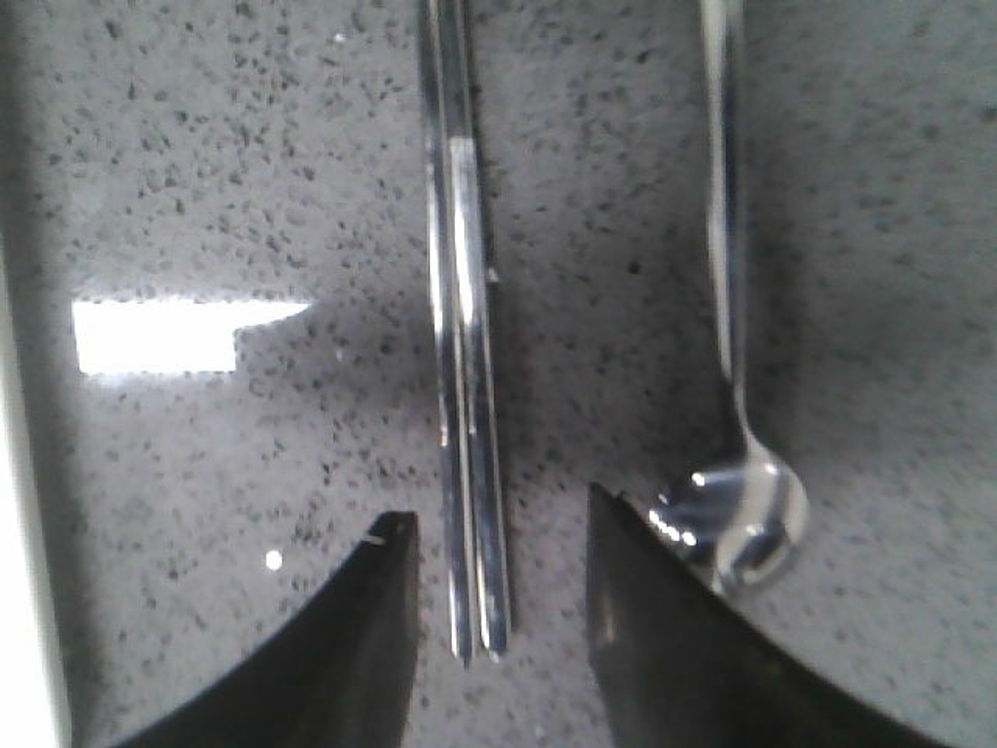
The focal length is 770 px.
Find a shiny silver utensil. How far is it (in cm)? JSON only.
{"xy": [458, 264], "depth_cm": 15.8}
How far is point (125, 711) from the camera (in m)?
0.18
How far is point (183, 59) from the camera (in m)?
0.15
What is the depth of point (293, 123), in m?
0.15
